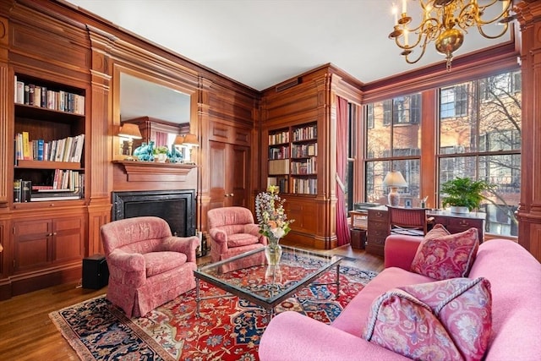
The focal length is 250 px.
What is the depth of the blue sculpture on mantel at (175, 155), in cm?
396.7
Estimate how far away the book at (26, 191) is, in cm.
273.2
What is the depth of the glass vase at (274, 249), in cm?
242.4
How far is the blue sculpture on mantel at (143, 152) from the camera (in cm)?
360.2
